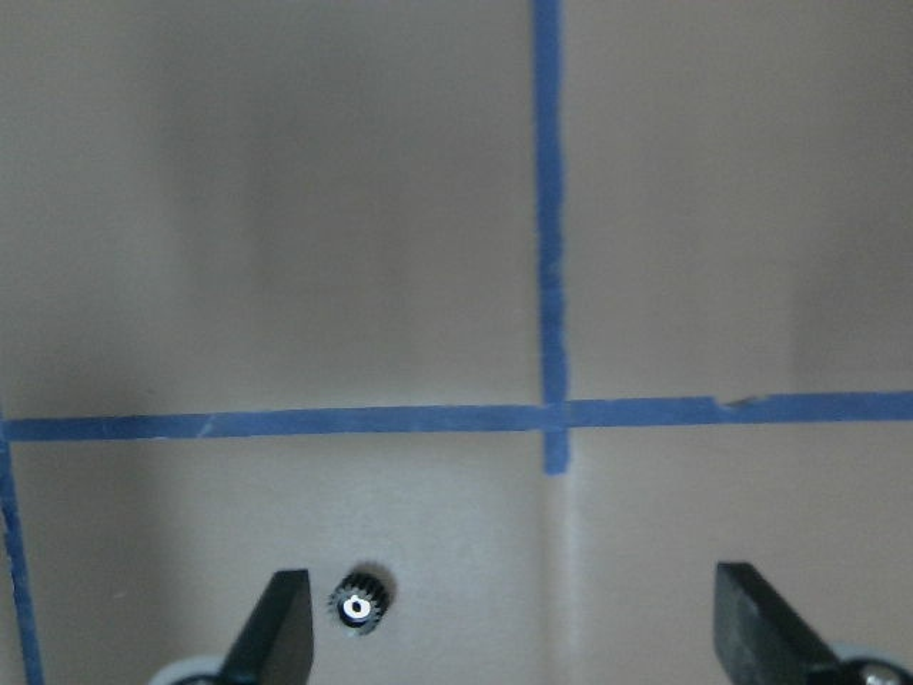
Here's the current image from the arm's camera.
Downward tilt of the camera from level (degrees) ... 77
